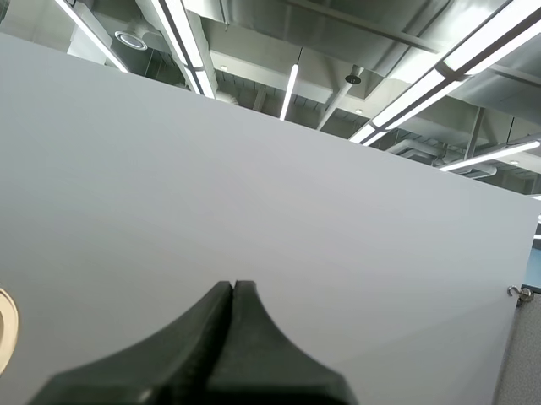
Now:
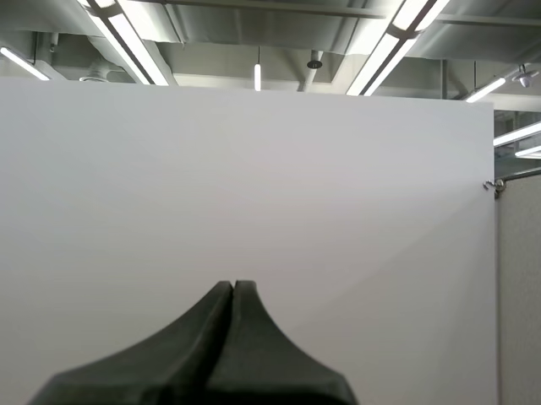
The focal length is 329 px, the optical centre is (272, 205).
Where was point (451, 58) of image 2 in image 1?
[491, 108]
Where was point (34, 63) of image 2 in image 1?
[73, 5]
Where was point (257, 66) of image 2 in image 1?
[295, 66]
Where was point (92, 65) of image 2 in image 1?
[131, 21]
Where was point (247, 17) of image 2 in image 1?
[298, 15]
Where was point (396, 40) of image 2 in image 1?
[443, 78]
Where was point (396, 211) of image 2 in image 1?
[405, 294]
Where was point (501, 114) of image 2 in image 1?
[523, 172]
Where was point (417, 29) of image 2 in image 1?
[466, 73]
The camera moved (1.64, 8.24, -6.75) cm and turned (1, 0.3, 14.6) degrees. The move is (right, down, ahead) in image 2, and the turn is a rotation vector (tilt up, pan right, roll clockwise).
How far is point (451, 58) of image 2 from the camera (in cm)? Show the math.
Same point in image 1: (491, 108)
Lens distortion: small
Corrected for the turn = (491, 108) rotated by (-1, -0.3, -14.6) degrees = (457, 63)
Parallax in x = 457 - 451 = 6 px, too small to triangulate
Estimated depth ~ 257.3 cm
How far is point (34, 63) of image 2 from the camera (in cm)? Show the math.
Same point in image 1: (73, 5)
Lens distortion: small
Corrected for the turn = (73, 5) rotated by (-1, -0.3, -14.6) degrees = (29, 68)
Parallax in x = 29 - 34 = -5 px, too small to triangulate
Estimated depth ~ 324.1 cm
